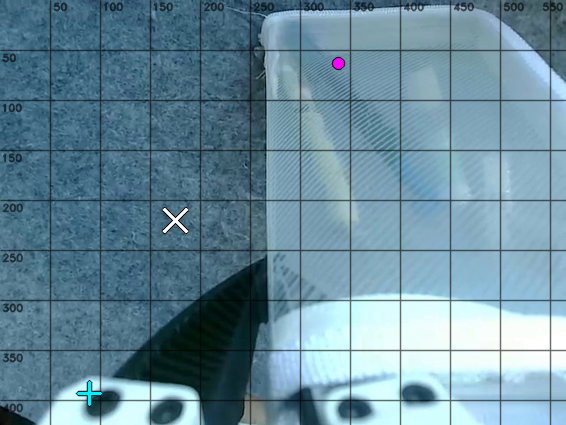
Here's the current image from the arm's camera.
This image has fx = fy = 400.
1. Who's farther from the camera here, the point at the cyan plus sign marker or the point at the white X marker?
the point at the white X marker
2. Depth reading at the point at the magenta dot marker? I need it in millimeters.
221 mm
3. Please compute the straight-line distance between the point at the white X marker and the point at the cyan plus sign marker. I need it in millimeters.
205 mm
